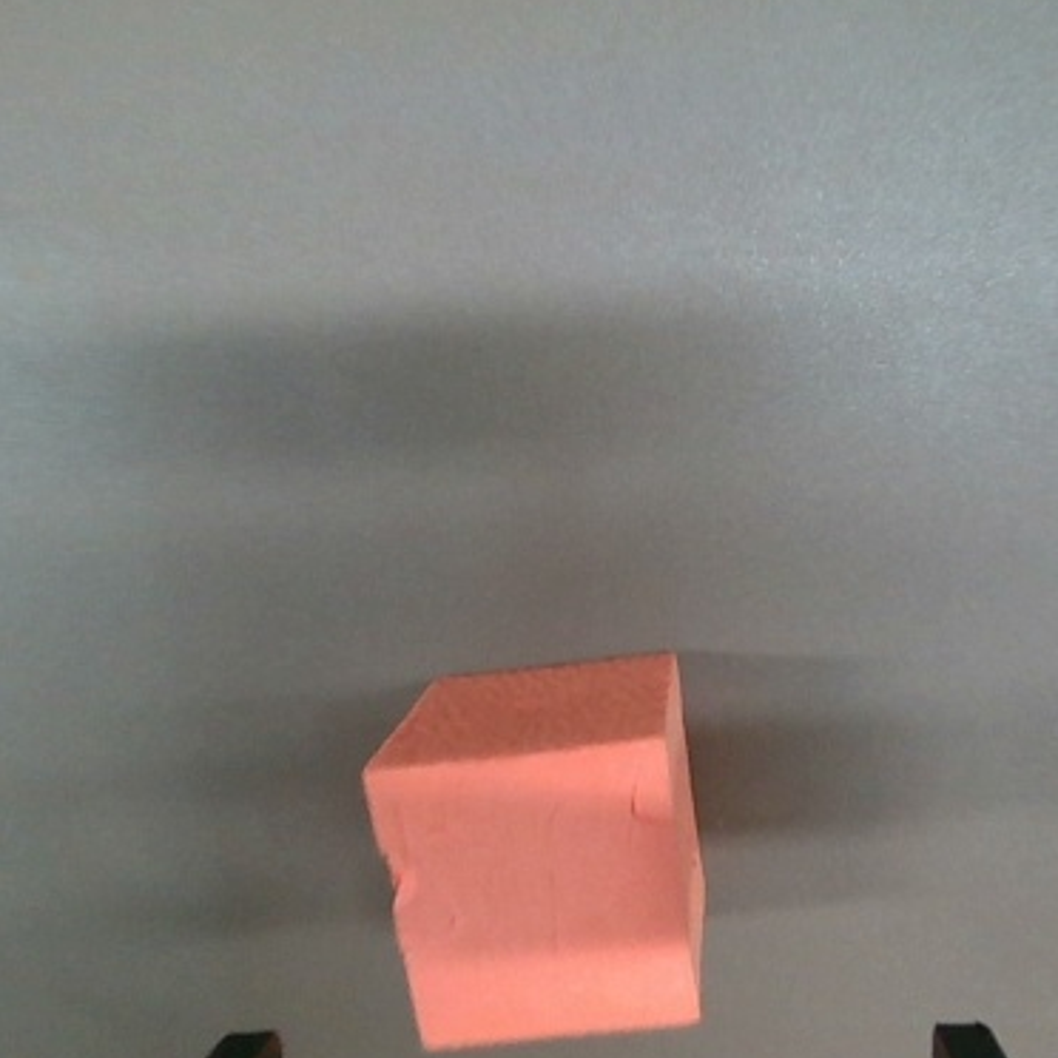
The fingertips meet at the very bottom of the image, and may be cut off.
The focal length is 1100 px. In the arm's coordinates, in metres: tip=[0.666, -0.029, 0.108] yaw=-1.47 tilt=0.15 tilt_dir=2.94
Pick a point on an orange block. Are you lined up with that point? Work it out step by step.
Orange block: pixel (527, 792)
Spot straight below the gripper: (638, 880)
Gap right in the image ≈ -0.021 m
Gap up in the image ≈ 0.018 m
Image right, in the arm's axes = (cos(yaw), sin(yaw)) = (cos(-1.47), sin(-1.47)) = (0.101, -0.995)
Image up, in the arm's axes = (-sin(yaw), cos(yaw)) = (0.995, 0.101)
Move = gap right * image right + gap up * image up = -0.021 * (0.101, -0.995) + 0.018 * (0.995, 0.101) = (0.016, 0.023) m
New position = tip + move = (0.666, -0.029) + (0.016, 0.023) = (0.682, -0.006) m
Length of the move = sqrt(0.016^2 + 0.023^2) = 0.028 m
Lined up (within 0.02 m)? 0.028 >= 0.02, so no
